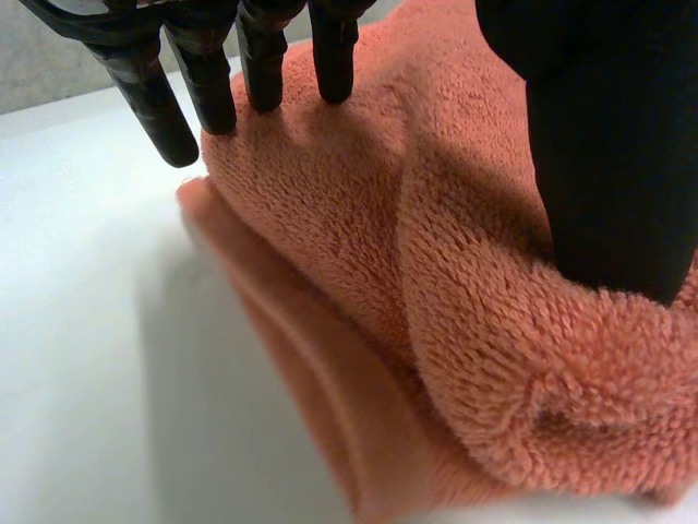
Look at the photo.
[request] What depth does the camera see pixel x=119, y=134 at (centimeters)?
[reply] Roughly 41.1 centimetres.
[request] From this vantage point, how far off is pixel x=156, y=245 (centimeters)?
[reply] Roughly 29.6 centimetres.
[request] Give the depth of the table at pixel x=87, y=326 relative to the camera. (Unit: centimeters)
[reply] Roughly 24.6 centimetres.
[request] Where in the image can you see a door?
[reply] Not found.
